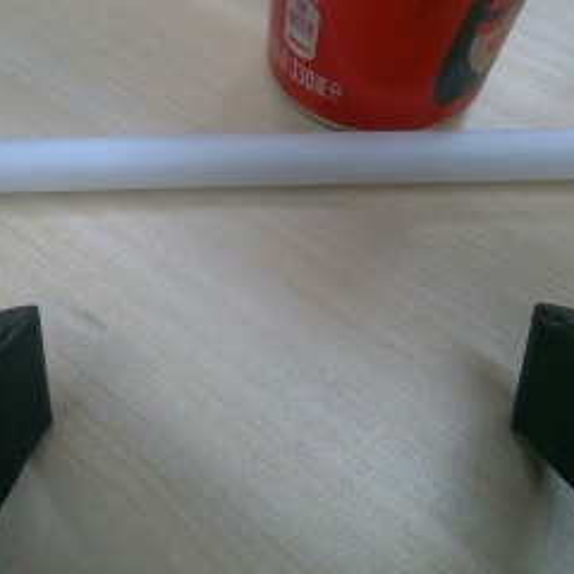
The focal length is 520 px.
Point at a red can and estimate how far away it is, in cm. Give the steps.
Pixel: (388, 60)
Edge pixels: (271, 65), (491, 65)
Size in the image = 491 − 271 = 220 px
Physical size ≈ 5.2 cm
Depth = focal length × physical size / size in the image = 520 × 5.2 / 220 = 12.3 cm
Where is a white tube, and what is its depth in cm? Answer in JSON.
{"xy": [324, 159], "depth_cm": 12.2}
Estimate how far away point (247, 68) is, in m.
0.145
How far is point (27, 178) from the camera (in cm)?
12.2
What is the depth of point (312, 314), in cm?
11.1
